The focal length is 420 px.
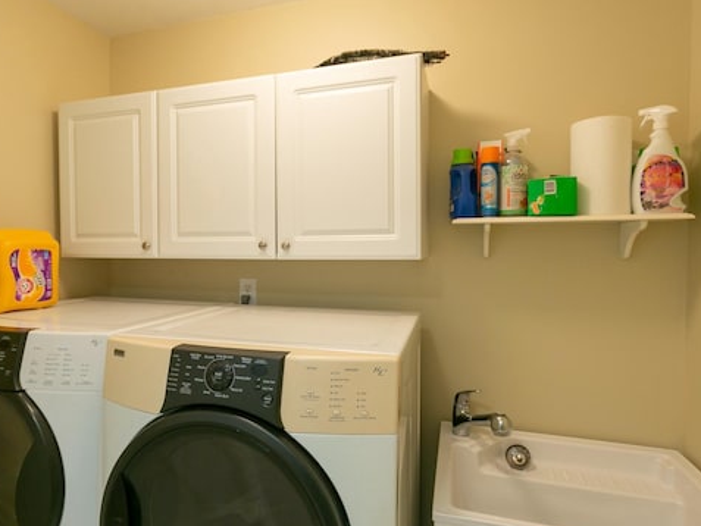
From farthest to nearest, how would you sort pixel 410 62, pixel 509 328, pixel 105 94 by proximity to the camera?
pixel 105 94 → pixel 509 328 → pixel 410 62

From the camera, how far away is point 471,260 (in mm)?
1702

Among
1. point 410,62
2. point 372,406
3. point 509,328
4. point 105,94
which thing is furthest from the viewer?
point 105,94

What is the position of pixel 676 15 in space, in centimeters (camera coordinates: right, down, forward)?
(109, -84, 153)

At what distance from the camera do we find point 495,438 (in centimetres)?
160

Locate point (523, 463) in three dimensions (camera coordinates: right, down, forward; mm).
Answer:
(592, 697, 1512)

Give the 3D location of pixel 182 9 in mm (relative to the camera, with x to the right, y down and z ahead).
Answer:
(-780, -1172, 1854)

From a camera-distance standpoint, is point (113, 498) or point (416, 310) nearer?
point (113, 498)

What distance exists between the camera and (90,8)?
5.92 ft

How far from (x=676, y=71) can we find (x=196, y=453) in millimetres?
1931

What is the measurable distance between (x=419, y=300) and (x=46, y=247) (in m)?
1.53

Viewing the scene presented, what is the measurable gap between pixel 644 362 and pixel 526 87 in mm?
1074

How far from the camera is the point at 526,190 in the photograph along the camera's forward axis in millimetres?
1474

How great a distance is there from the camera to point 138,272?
2.05 metres

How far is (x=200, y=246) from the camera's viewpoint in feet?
5.34

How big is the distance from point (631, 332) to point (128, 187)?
202 cm

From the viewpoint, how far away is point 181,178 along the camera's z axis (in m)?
1.64

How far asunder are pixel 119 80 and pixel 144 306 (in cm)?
123

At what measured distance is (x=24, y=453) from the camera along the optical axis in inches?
44.7

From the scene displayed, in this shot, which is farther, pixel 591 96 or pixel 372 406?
pixel 591 96

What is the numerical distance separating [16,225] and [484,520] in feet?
6.56

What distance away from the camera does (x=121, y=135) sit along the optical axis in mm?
1679

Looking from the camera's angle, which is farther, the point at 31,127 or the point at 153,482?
the point at 31,127
